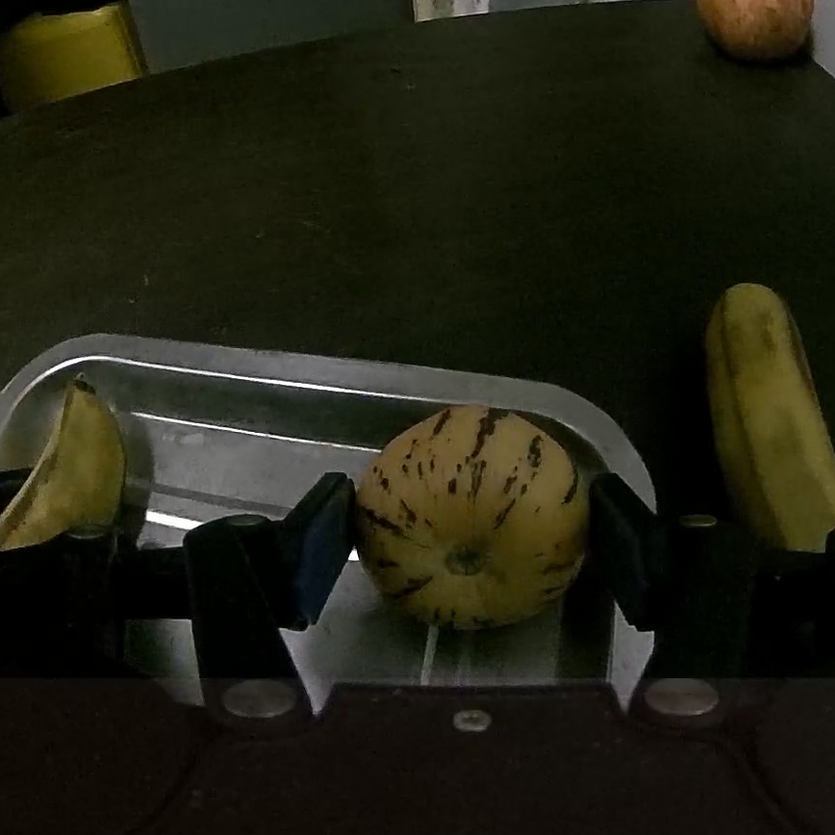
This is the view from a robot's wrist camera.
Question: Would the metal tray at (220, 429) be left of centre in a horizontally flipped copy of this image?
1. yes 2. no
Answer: 2.

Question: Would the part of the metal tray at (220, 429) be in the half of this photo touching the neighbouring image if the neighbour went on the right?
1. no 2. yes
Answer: 1.

